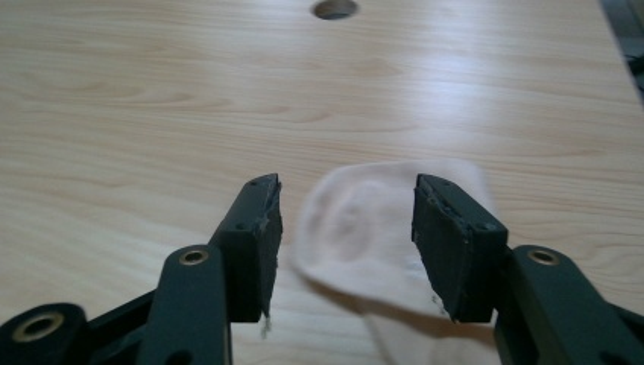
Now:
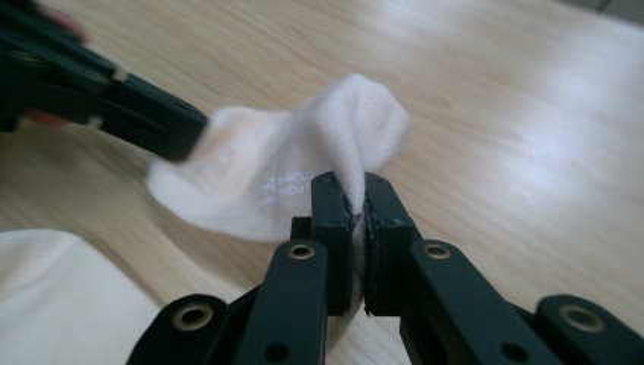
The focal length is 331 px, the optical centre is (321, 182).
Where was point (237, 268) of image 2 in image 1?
out of view
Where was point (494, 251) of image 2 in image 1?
[142, 183]
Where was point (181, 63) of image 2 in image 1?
out of view
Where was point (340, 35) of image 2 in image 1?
[67, 66]
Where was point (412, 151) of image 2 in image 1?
[101, 137]
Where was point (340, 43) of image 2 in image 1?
[65, 72]
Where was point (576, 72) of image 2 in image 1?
[257, 29]
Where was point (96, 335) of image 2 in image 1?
out of view
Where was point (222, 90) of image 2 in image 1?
out of view
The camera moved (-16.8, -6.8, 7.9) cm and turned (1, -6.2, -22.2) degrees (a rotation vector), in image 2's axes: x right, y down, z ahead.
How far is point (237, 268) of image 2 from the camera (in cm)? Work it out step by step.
Match in image 1: out of view, so can't triangulate
Estimated depth ≈ 13.8 cm
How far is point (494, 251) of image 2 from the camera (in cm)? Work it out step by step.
Match in image 1: (142, 183)
Lens distortion: small
Without the rotation = (142, 183) rotated by (-1, 6.2, 22.2) degrees = (196, 131)
Parallax in x = 196 − 494 = -298 px
Pixels from centre = 196 − 321 = -125 px
Depth = (focal length × move right − pixels from centre × move ahead) ÷ parallax = (331 × (-16.8) − (-125) × 7.9) ÷ (-298) = (-5560.8 − (-987.5)) ÷ (-298) = -4573.3 ÷ (-298) = 15.3 cm
